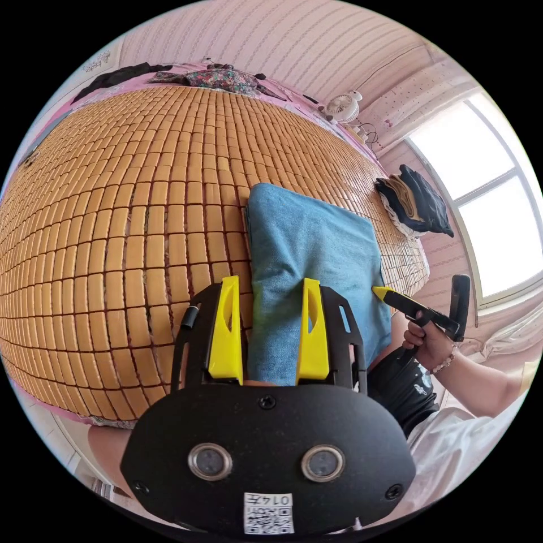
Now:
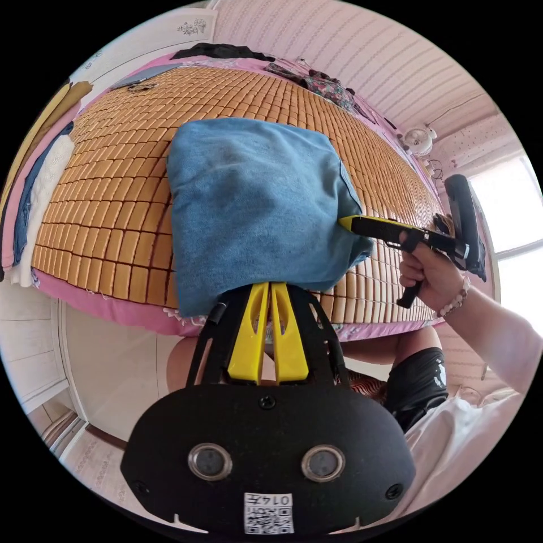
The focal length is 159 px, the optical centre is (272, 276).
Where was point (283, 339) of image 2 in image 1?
moved
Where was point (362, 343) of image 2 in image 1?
hidden
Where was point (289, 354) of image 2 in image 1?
moved
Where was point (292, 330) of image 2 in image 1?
moved
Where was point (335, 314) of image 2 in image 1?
hidden
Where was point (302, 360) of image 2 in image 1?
moved
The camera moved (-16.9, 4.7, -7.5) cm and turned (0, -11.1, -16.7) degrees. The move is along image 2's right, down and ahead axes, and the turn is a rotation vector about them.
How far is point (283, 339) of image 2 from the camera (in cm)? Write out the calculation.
Match in image 1: it moved, so can't triangulate
Depth: about 7.5 cm
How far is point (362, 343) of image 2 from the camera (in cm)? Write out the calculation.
Match in image 1: hidden, so can't triangulate
Depth: about 54.8 cm
